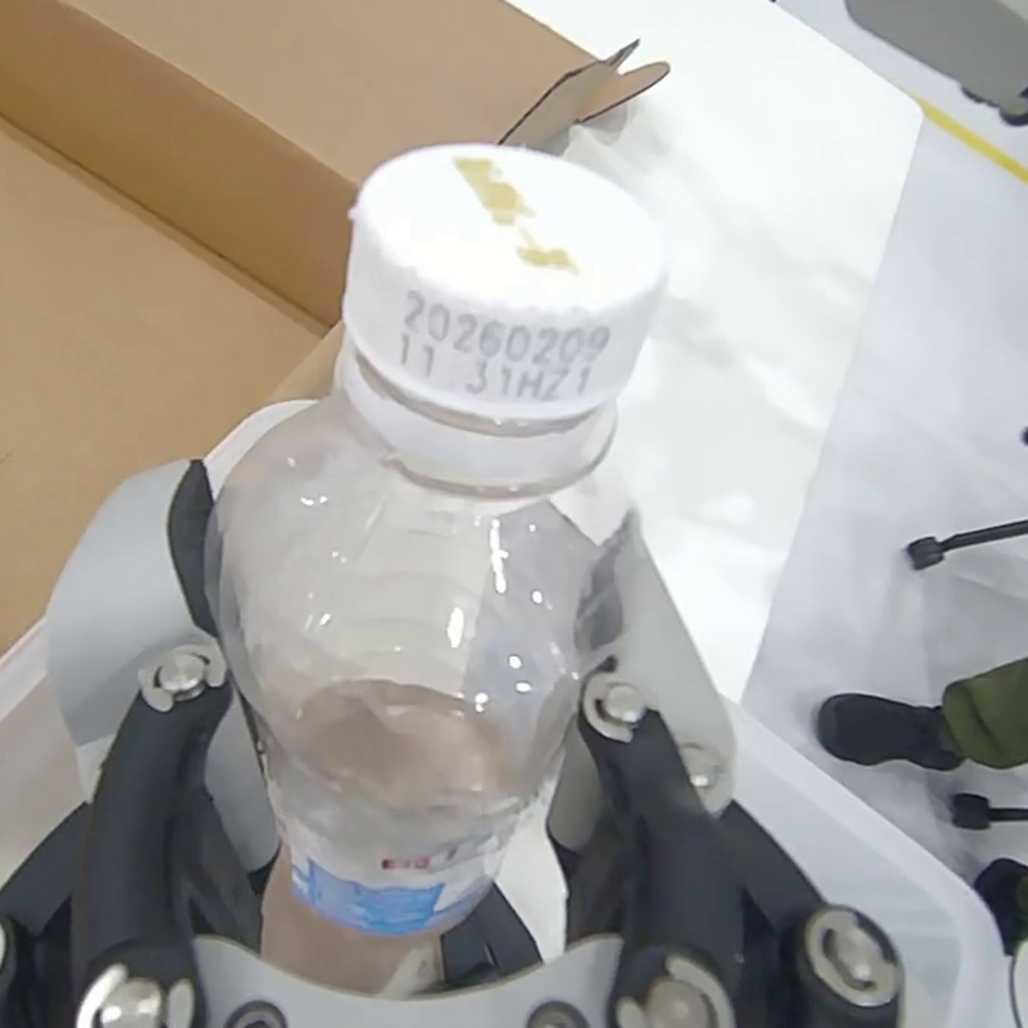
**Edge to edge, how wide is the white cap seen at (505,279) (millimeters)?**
32 mm

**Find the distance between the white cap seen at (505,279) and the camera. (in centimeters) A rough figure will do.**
7 cm

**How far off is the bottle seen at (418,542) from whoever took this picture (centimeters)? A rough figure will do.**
9 cm

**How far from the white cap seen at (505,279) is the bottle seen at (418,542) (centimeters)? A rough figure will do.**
4 cm

